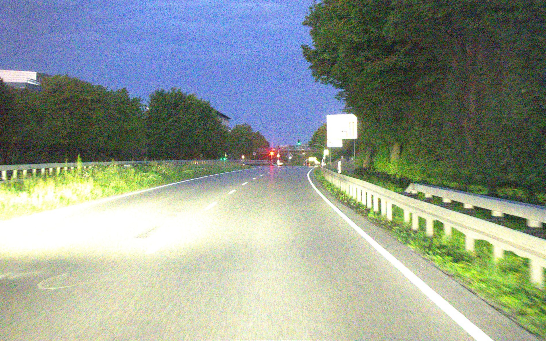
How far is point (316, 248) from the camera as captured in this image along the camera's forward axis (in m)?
15.6

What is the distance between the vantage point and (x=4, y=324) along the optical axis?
8.56 meters

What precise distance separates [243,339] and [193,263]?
18.1 ft

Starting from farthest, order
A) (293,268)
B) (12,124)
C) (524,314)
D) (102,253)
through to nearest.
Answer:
(12,124) → (102,253) → (293,268) → (524,314)

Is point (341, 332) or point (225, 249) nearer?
point (341, 332)

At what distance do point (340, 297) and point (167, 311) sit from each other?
1998mm

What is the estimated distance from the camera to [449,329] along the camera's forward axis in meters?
8.47

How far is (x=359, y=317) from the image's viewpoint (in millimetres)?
9012

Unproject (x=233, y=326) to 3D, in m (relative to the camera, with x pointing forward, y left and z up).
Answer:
(8.48, 0.32, -1.38)

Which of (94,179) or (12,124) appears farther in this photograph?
(12,124)

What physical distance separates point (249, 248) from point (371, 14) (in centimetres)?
1472

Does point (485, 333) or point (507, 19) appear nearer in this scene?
point (485, 333)

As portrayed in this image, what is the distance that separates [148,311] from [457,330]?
9.60 feet

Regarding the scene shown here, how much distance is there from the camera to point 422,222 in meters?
21.4

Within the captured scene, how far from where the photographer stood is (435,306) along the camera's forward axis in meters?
9.69

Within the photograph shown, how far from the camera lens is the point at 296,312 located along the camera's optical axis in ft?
30.5

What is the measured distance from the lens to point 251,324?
862 cm

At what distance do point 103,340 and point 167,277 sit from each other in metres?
4.14

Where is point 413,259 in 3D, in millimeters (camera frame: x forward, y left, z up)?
(14052, -2056, -1324)

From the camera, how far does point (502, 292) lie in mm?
10670

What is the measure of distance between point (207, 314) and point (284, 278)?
8.80 feet

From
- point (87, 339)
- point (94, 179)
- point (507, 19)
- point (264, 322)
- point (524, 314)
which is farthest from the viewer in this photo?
point (94, 179)

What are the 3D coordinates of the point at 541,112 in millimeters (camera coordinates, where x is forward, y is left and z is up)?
(18583, -5160, 1029)
